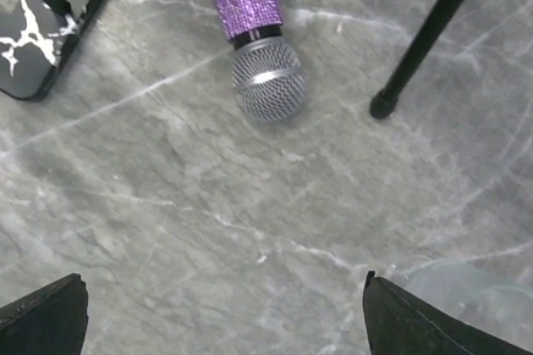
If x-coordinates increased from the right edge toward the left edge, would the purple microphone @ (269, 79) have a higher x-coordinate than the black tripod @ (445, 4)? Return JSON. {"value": "yes"}
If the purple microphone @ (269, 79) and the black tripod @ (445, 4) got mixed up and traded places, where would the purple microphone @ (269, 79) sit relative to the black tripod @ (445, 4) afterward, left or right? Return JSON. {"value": "right"}
